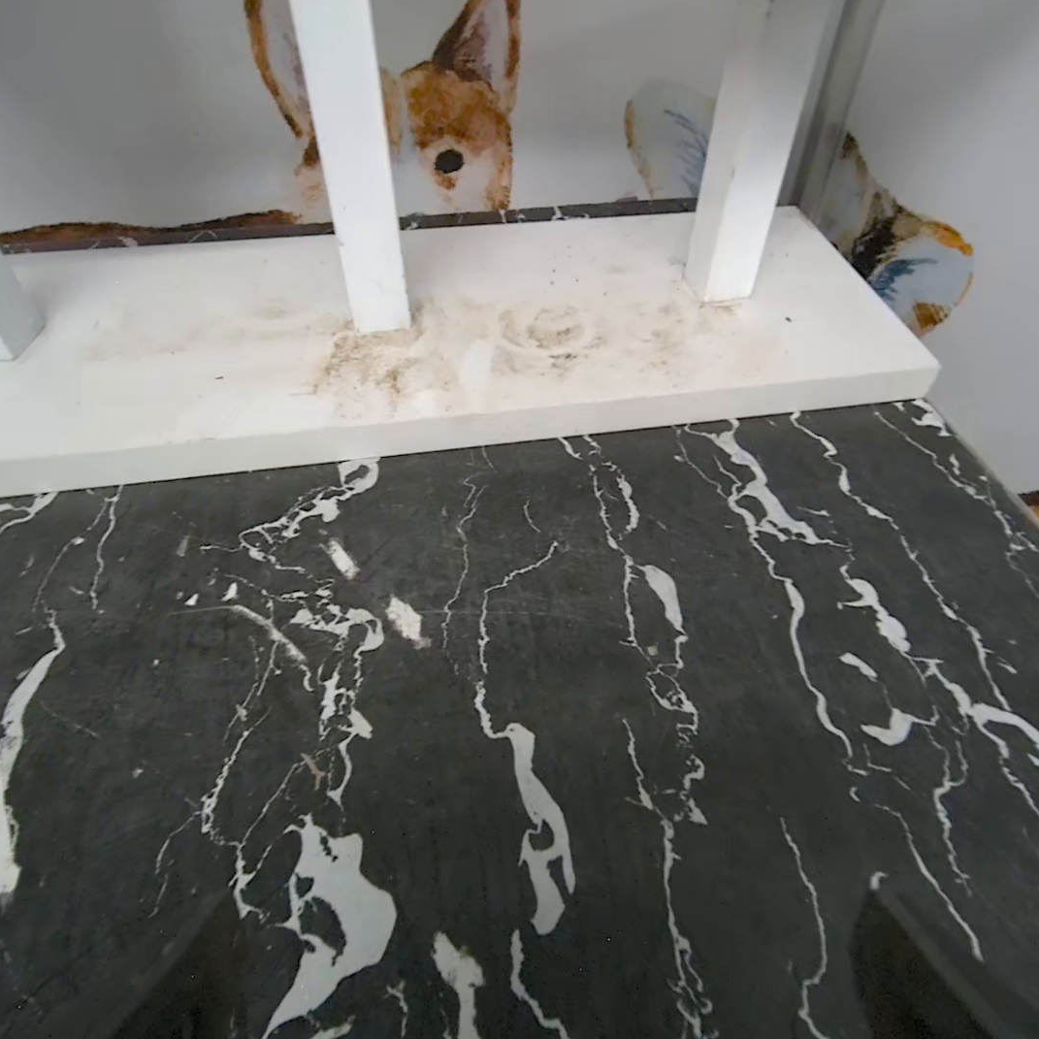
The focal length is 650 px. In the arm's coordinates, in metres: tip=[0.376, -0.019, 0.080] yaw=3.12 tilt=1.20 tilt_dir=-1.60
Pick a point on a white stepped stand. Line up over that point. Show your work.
White stepped stand: at (213, 357)
Going straight down, the gripper lands at: (550, 1019)
Offset right in the image ≈ -0.141 m
Offset up in the image ≈ 0.210 m
Image right, in the arm's axes = (cos(yaw), sin(yaw)) = (cos(3.12), sin(3.12)) = (-1.000, 0.022)
Image up, in the arm's axes = (-sin(yaw), cos(yaw)) = (-0.022, -1.000)
Move = offset right × image right + offset up × image up = -0.141 × (-1.000, 0.022) + 0.210 × (-0.022, -1.000) = (0.136, -0.213) m
New position = tip + move = (0.376, -0.019) + (0.136, -0.213) = (0.512, -0.232) m
Distance to move = √(0.136² + (-0.213)²) = 0.253 m
Lined up before the move (within 0.02 m)? 0.253 ≥ 0.02, so no
